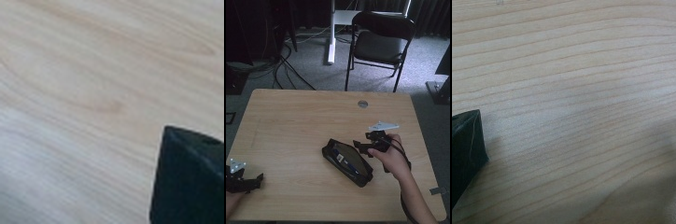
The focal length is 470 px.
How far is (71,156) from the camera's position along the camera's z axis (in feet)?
0.78

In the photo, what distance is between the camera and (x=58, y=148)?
23.9cm

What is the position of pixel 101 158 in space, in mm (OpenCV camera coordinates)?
(-6, 24, 239)

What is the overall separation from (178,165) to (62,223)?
0.13 meters

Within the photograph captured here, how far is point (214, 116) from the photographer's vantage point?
262 mm

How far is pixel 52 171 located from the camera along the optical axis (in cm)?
23.0

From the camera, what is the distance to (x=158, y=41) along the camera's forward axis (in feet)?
0.95

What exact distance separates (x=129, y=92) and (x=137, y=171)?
1.92 inches

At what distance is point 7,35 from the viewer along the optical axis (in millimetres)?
281

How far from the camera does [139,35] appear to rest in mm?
291

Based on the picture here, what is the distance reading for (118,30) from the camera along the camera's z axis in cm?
29.2

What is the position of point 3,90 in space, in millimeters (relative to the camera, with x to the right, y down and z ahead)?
(-60, -12, 256)

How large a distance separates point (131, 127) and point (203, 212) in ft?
0.53

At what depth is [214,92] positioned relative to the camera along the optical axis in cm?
27.1

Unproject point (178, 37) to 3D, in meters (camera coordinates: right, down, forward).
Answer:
(0.036, -0.043, 0.293)
